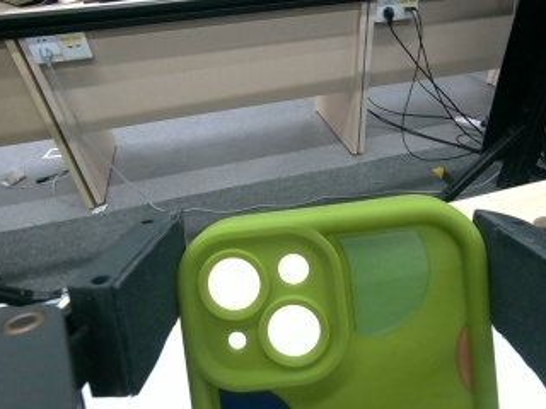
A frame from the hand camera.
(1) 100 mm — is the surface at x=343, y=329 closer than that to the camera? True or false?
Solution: true
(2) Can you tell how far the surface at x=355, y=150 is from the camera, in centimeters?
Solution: It's roughly 176.3 cm from the lens.
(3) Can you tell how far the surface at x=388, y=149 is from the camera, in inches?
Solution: 69.9 in.
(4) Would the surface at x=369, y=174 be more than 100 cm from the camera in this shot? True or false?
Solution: true
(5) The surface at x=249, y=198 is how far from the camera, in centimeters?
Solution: Its depth is about 158.6 cm.
